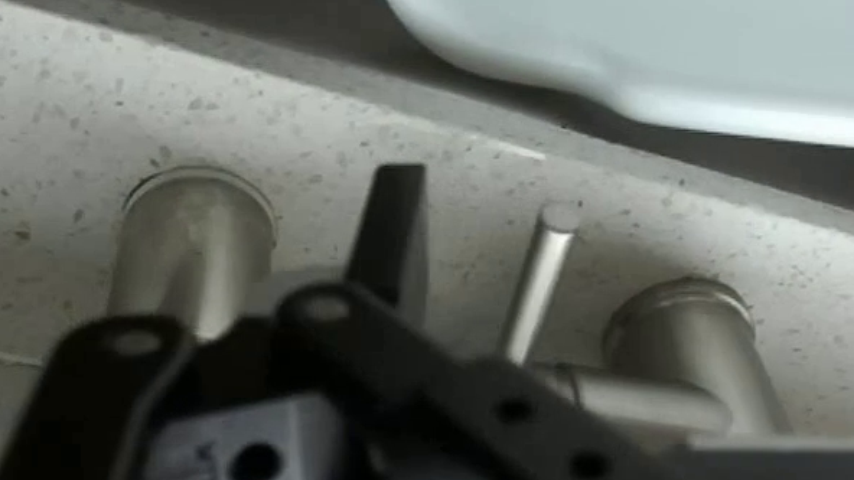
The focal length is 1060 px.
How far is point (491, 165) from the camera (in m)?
0.323
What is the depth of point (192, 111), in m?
0.300
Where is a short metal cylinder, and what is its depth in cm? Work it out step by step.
Pixel: (681, 329)
Edges: (624, 304), (772, 383)
Span in the image = sqrt((772 - 624)^2 + (383 - 304)^2) = 168 px
True span ≈ 5.4 cm
Depth = focal length * true span / span in the image = 1060 * 5.4 / 168 = 34.1 cm
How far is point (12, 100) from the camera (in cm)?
29.0
